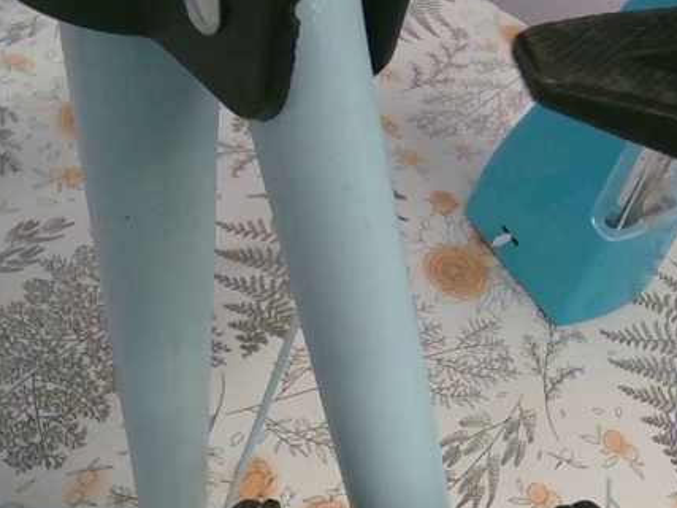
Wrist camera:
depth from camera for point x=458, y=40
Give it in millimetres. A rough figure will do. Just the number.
576
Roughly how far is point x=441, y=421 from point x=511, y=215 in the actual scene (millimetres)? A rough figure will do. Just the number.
133
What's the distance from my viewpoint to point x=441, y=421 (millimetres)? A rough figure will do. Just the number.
335
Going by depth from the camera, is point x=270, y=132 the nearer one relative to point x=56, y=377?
Yes.
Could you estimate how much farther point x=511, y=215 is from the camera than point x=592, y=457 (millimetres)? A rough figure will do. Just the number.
65
